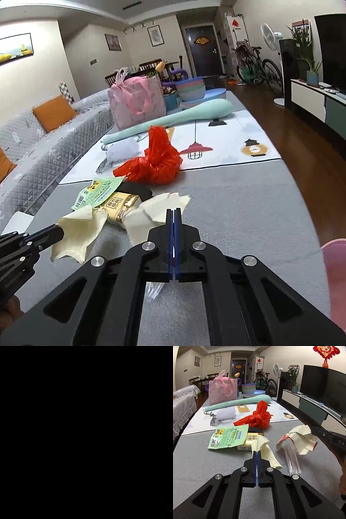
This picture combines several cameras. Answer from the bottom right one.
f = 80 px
Operator: Say which is more distant from the camera: pixel (x=210, y=388) or the crumpled cream carton scrap at (x=301, y=437).
Robot: pixel (x=210, y=388)
Operator: With the green wrapper at (x=229, y=437) as zero, what's the depth of the knotted red plastic bag at (x=258, y=417), in mm?
Robot: 48
Operator: Which of pixel (x=312, y=406) and the grey table at (x=203, y=465) is the camera farther from?
Robot: pixel (x=312, y=406)
Operator: Pixel (x=254, y=420) is how far from the camera, in mm?
Robot: 280
Operator: What's the distance to pixel (x=283, y=404) from the camera position, in mm?
Robot: 1870
Operator: If you measured from the camera, how much farther would pixel (x=240, y=365) be than pixel (x=256, y=448), in mm?
Robot: 4134
